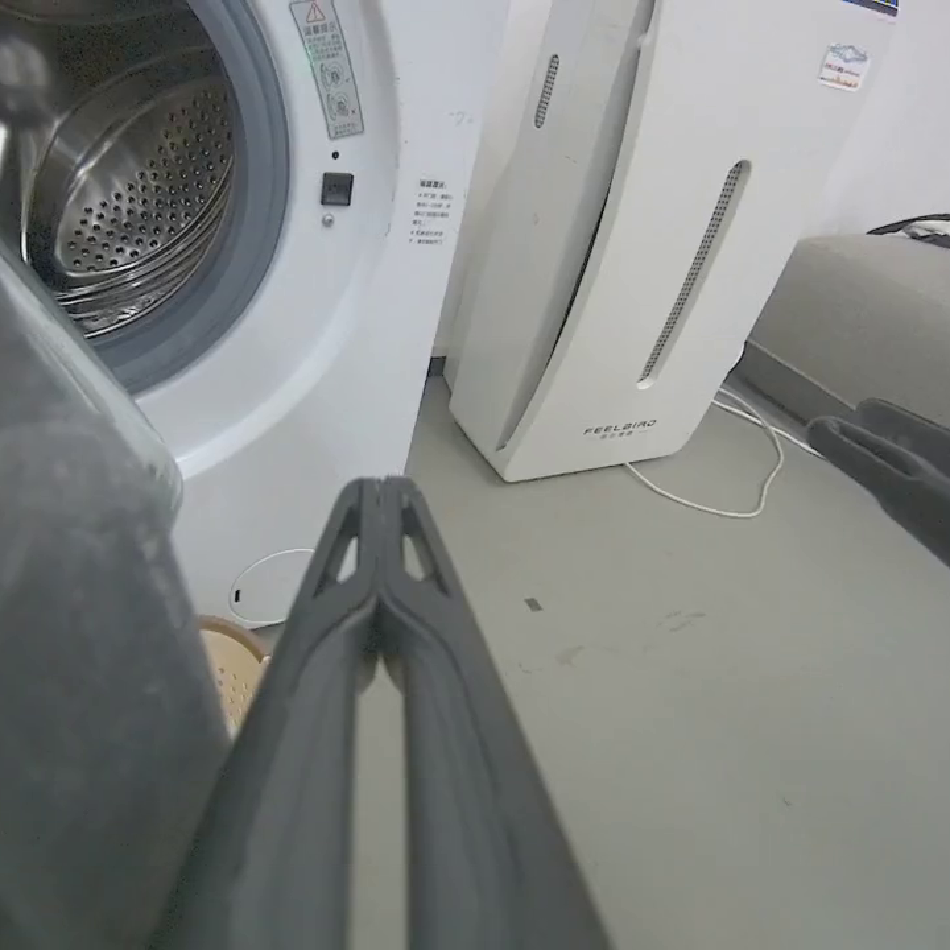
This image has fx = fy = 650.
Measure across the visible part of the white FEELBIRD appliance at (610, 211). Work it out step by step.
True size ~ 40.8 cm
Endpoints: (505, 179), (785, 265)
Apparent size = sqrt((785 - 505)**2 + (265 - 179)**2) = 293 px
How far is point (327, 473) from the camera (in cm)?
58.3
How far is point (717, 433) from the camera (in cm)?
120.9
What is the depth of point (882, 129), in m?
1.182
